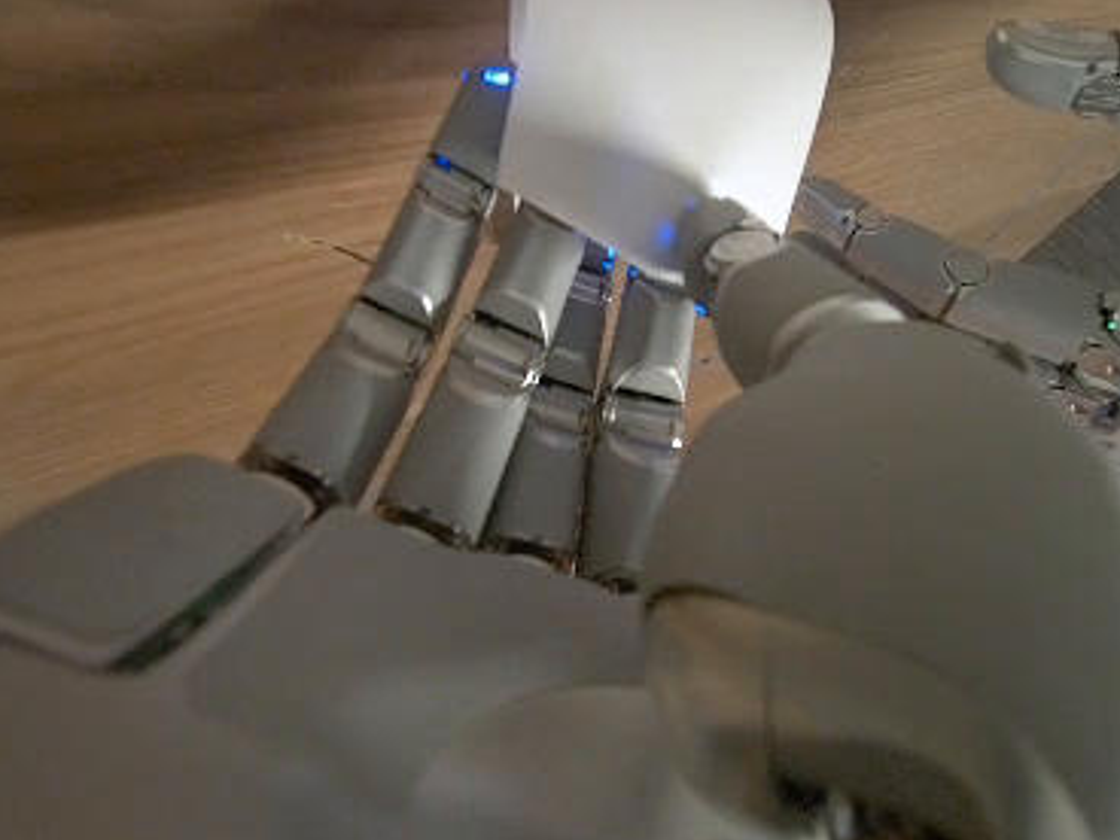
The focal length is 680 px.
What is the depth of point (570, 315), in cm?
13.1
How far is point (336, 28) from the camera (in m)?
0.169
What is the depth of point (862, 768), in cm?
4.5
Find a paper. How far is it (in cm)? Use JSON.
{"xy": [668, 41], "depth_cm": 11.9}
